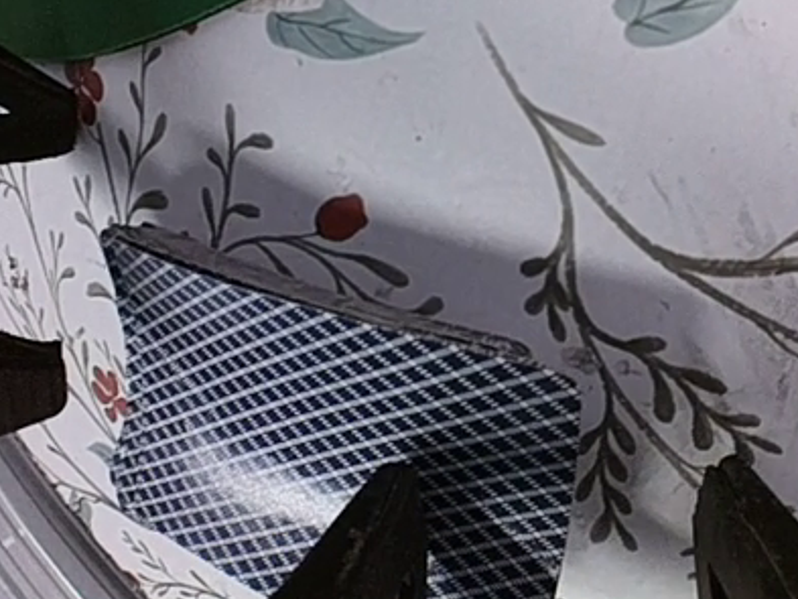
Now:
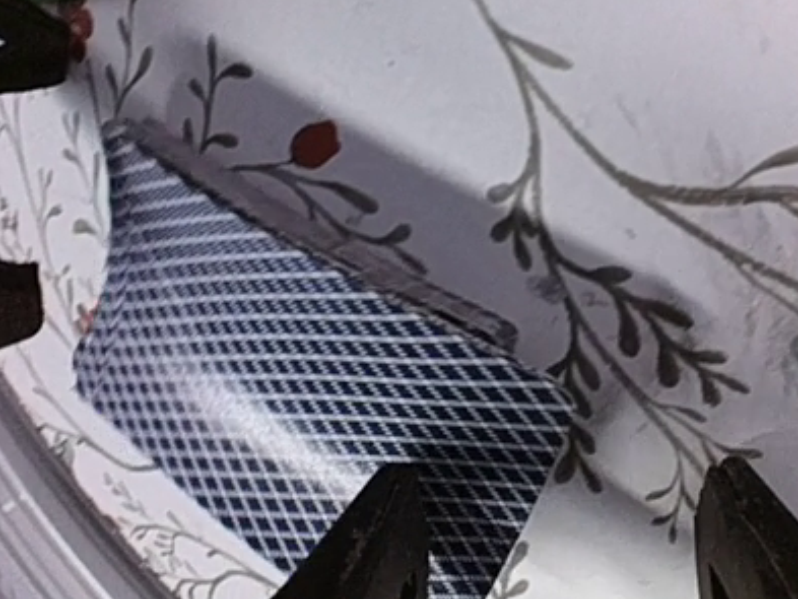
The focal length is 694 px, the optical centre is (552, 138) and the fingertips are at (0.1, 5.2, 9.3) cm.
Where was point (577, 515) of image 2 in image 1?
[613, 572]
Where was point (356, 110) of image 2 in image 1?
[383, 184]
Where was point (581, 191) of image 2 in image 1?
[615, 265]
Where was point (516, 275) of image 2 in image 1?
[551, 346]
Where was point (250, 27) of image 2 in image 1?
[270, 97]
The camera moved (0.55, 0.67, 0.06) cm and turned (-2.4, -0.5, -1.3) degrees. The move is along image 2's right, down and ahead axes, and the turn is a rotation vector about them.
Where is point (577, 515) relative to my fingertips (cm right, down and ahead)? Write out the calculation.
Match in image 1: (613, 572)
Lens distortion: too large to triangulate
Depth by eye ≈ 10.3 cm
Right of the camera ≈ 0.4 cm
Down from the camera ≈ 6.2 cm
Offset = (right, down, depth) - fingertips = (0.4, 6.2, 10.3) - (0.1, 5.2, 9.3) = (0.3, 1.0, 1.0) cm
If I closed now, would that point be between the fingertips? maybe
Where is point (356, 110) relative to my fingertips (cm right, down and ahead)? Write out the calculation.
Match in image 1: (383, 184)
Lens distortion: small
Without the rotation = (383, 184) rotated by (2.4, 0.5, 1.3) degrees = (389, 151)
Parallax in y = 151 - 110 = 41 px
Pixels from centre = 151 - 138 = 13 px
Depth = (focal length · move down - pixels from centre · move ahead) / parallax = (694 · 0.67 - 13 · 0.06) / 41 = (464.98 - 0.78) / 41 = 464.2 / 41 = 11.3 cm
Right of the camera = (x - centre x) · depth / focal length = (356 - 552) · 11.3 / 694 = -3.2 cm
Down from the camera = (y - centre y) · depth / focal length = (110 - 138) · 11.3 / 694 = -0.5 cm
Offset = (right, down, depth) - fingertips = (-3.2, -0.5, 11.3) - (0.1, 5.2, 9.3) = (-3.3, -5.7, 2.0) cm
If I closed now, would that point be between the fingertips? no
